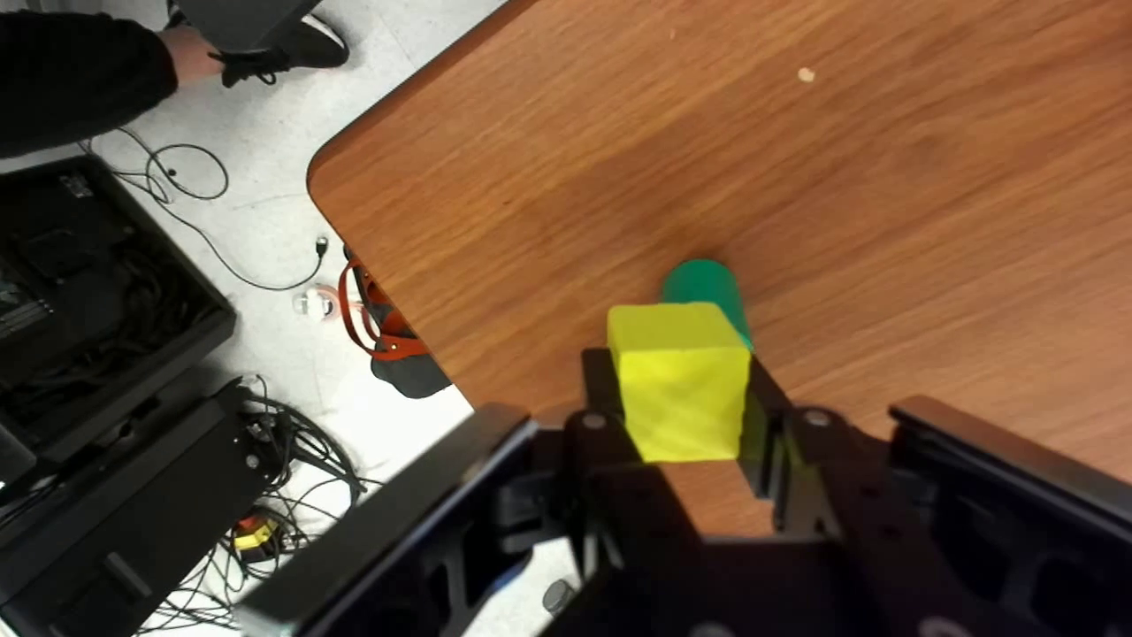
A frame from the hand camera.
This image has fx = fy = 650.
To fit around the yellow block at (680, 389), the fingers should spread 0.031 meters.
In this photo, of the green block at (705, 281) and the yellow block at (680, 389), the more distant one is the green block.
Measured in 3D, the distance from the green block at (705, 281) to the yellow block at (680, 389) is 0.098 meters.
